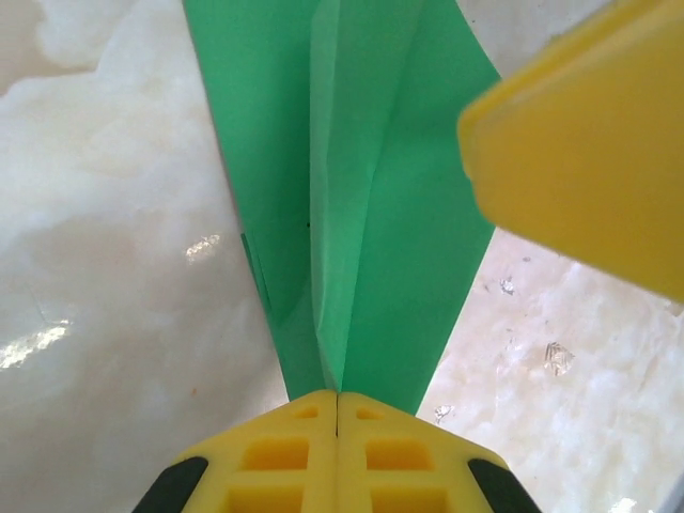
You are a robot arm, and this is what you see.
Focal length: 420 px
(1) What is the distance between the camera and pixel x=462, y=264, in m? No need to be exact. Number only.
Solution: 0.16
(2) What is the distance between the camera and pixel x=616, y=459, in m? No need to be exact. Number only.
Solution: 0.19
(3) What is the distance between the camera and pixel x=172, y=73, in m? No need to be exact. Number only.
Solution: 0.12
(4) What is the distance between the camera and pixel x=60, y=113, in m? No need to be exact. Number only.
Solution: 0.10
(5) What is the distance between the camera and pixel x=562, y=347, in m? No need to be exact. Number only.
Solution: 0.18
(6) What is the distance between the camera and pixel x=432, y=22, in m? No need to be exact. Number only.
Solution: 0.15
